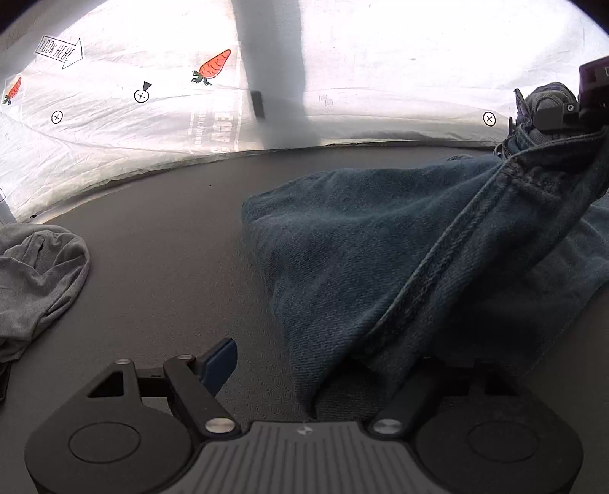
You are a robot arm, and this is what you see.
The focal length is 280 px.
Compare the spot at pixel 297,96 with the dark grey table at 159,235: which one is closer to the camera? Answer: The dark grey table at 159,235.
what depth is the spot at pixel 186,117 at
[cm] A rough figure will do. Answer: 37 centimeters.
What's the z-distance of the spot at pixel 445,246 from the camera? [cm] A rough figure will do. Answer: 9 centimeters.
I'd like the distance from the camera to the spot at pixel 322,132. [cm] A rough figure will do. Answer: 39 centimeters.
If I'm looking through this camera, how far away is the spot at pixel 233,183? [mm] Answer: 364 millimeters.
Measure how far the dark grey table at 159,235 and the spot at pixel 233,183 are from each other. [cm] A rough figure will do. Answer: 12 centimeters.
